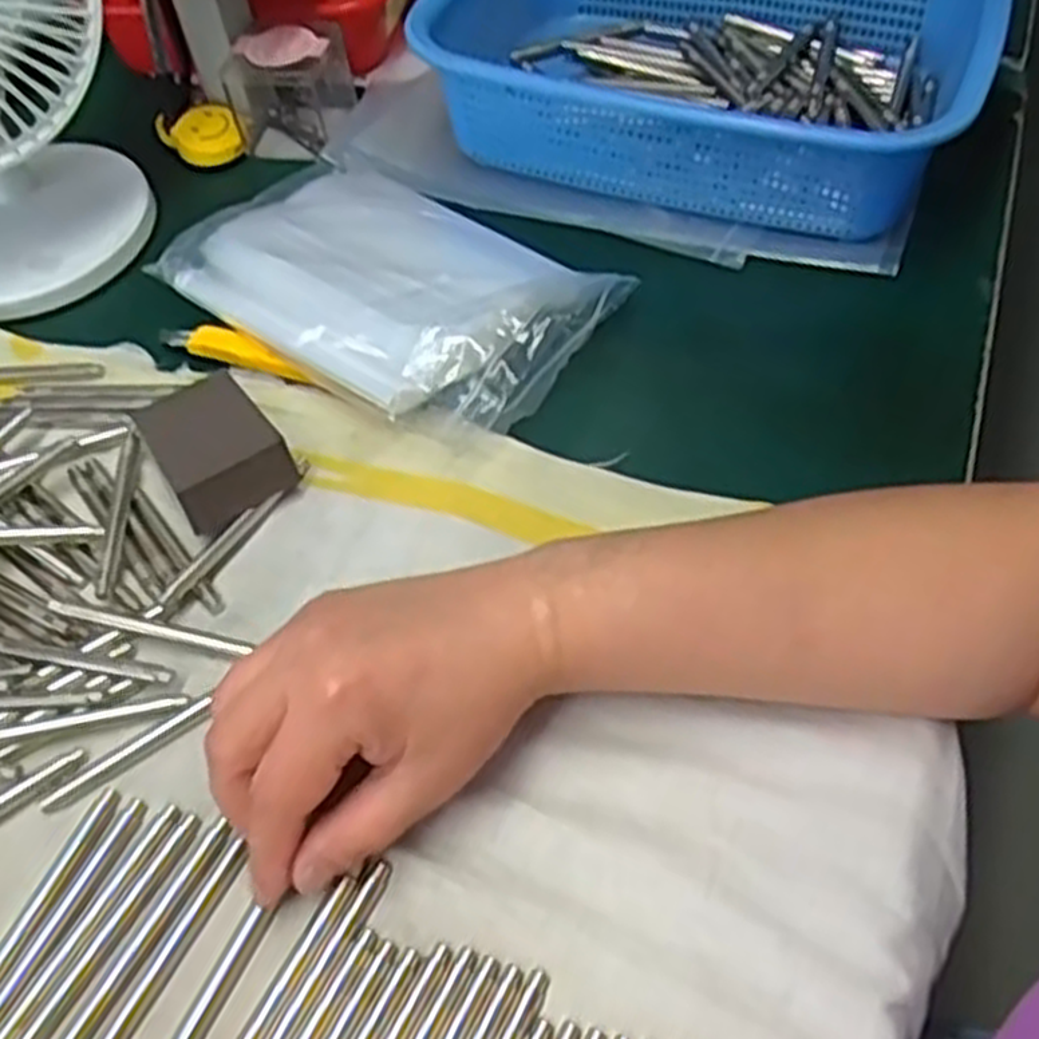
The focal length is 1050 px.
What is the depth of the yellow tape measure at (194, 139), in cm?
62.9
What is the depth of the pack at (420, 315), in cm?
51.4
